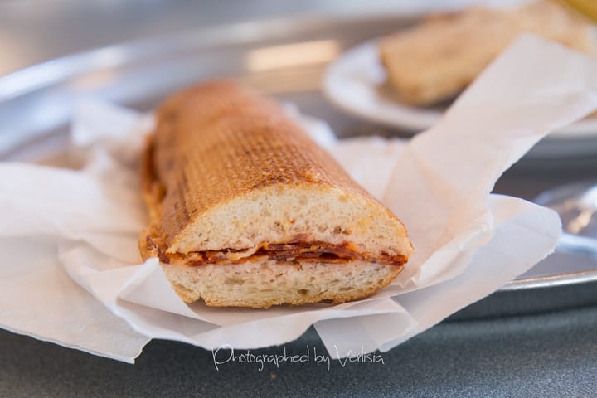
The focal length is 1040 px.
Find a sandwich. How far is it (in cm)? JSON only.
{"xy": [259, 207], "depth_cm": 30.7}
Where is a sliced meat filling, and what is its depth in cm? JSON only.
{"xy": [281, 254], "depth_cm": 31.0}
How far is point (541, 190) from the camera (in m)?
0.403
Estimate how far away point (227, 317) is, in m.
0.311
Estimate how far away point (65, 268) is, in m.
0.329
